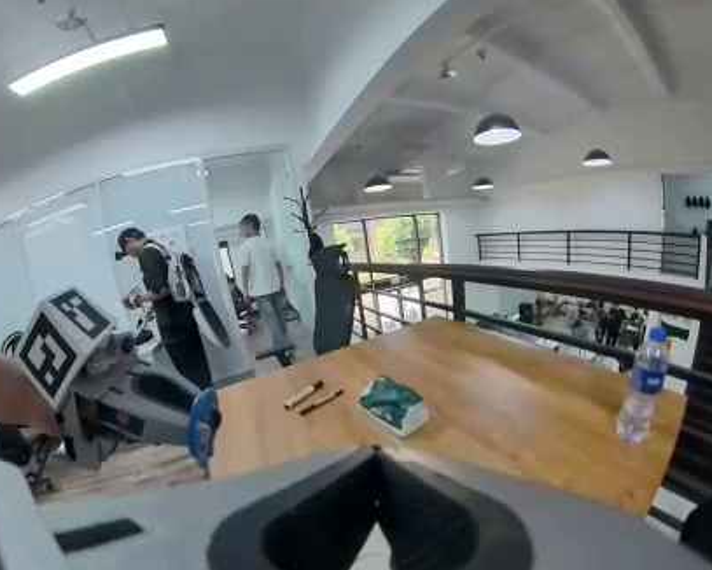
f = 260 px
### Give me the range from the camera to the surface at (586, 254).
4.45 meters

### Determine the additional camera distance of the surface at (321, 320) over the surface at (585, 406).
1.03 meters

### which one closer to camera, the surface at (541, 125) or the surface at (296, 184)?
the surface at (296, 184)

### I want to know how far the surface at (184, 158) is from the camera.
2.35 meters

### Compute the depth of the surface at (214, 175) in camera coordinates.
2.86 meters

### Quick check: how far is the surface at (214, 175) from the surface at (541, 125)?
5.93 meters

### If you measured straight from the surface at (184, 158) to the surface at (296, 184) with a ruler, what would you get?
1.17 meters

